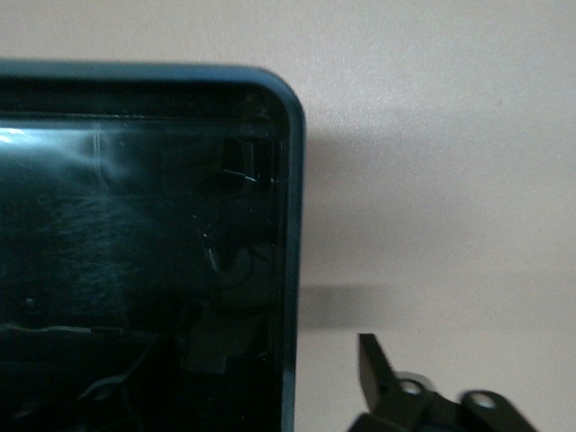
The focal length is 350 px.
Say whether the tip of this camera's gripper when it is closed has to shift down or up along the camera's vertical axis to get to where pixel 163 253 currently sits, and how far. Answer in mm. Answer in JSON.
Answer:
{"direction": "up", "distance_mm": 40}

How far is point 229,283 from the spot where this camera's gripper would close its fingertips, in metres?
0.05

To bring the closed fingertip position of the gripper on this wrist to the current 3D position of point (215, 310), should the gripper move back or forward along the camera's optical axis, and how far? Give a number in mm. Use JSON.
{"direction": "forward", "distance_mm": 37}

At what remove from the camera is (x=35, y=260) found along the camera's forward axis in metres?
0.20

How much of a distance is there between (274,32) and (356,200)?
95 mm

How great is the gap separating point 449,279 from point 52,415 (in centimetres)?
19.0

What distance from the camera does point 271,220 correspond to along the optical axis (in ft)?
0.60

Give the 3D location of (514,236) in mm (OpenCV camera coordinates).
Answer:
(125, 11, 192)

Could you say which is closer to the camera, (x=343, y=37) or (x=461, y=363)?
(x=343, y=37)

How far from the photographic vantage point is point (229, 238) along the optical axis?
0.625 feet

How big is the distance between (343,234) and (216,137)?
8.6 cm

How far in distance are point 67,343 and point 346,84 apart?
0.718 ft

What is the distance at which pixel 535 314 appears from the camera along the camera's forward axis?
0.666 ft

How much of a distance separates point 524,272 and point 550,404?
94 millimetres

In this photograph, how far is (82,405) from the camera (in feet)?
0.33

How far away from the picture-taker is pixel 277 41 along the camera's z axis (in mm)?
172

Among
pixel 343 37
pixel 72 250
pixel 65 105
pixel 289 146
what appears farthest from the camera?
pixel 72 250

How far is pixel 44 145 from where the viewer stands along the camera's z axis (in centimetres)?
17.3

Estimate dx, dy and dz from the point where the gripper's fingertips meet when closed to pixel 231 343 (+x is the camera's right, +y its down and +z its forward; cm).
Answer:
(-2.4, 1.4, 4.1)

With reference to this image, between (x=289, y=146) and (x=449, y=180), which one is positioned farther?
(x=449, y=180)

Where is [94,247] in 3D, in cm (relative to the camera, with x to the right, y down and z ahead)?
(-10.8, 1.6, 19.2)

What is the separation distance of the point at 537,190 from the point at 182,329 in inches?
8.38

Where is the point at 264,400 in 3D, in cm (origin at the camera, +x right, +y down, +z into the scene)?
(-1.5, 10.8, 20.3)

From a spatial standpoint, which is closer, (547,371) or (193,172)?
(193,172)

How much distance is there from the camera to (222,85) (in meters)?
0.10

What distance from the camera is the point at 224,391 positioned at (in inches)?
8.17

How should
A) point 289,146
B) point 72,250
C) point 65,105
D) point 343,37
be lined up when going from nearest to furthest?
point 289,146
point 65,105
point 343,37
point 72,250
